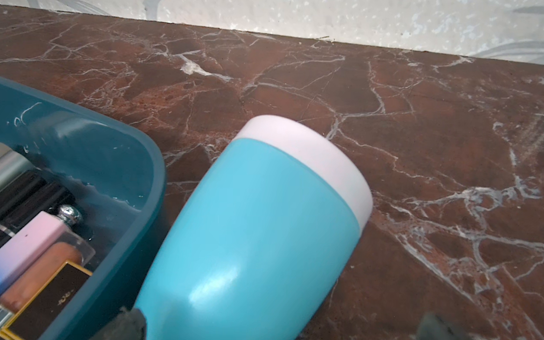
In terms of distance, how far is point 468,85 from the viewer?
32.3cm

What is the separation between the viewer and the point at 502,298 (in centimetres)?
17.8

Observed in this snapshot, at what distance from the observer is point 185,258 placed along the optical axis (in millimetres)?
122

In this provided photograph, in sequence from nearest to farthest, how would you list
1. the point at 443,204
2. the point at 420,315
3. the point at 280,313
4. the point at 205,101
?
the point at 280,313 < the point at 420,315 < the point at 443,204 < the point at 205,101

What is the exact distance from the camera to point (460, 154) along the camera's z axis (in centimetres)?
25.5

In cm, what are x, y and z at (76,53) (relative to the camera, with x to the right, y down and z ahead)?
(-23.8, -13.3, 35.7)

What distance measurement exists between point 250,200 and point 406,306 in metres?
0.12

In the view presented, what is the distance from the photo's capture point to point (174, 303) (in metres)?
0.12

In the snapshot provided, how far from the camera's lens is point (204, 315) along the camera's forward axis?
111mm

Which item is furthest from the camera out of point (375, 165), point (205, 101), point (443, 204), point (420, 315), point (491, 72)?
point (491, 72)

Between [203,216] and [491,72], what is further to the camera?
[491,72]

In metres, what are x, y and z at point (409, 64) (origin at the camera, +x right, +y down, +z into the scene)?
(0.169, -0.121, 0.349)

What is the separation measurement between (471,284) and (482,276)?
0.01 meters

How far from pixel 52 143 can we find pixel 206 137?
0.11 m

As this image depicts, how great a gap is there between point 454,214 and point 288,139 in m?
0.16

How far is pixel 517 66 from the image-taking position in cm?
34.9

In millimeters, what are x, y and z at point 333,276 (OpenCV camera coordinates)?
(27, 43, 127)

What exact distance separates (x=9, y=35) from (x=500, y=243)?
1.892 ft

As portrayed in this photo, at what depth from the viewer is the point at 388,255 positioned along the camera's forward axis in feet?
0.64

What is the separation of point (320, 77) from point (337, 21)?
127mm

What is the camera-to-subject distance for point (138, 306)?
0.407 feet

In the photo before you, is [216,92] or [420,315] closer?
[420,315]
